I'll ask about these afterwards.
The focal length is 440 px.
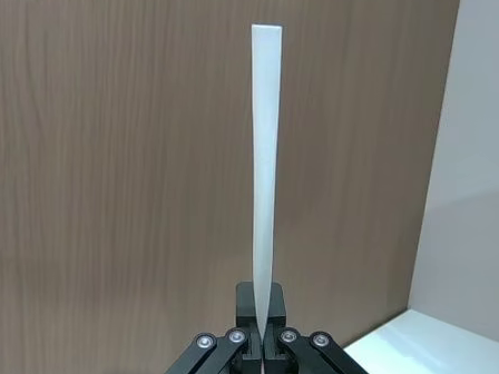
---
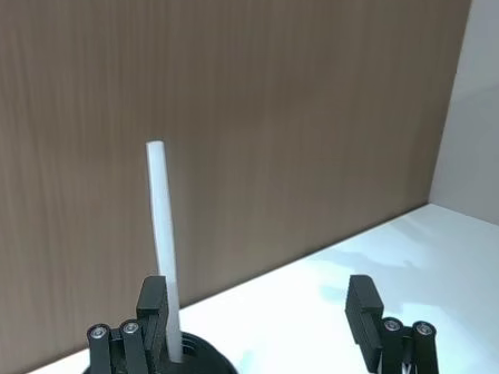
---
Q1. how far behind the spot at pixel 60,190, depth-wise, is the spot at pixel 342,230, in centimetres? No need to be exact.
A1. Roughly 31 cm.

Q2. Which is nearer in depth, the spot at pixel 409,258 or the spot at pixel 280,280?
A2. The spot at pixel 280,280, by the look of it.

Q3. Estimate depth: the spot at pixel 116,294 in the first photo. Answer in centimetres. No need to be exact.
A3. Approximately 34 cm.

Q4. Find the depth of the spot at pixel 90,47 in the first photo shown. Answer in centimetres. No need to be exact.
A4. About 29 cm from the camera.

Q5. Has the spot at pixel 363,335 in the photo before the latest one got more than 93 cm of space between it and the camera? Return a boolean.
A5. false

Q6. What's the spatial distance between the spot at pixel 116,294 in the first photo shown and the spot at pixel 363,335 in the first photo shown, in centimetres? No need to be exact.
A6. That's roughly 48 cm.

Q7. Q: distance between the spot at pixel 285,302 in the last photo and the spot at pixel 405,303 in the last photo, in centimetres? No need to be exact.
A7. Around 14 cm.

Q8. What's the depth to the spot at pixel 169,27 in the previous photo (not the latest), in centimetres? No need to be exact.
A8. 33 cm from the camera.

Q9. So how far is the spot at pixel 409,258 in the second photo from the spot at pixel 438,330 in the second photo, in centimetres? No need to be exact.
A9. Close to 17 cm.

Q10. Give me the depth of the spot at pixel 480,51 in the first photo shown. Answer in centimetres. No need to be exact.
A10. About 70 cm from the camera.

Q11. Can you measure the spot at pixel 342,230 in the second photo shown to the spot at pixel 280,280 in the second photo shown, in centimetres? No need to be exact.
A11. The distance is about 17 cm.

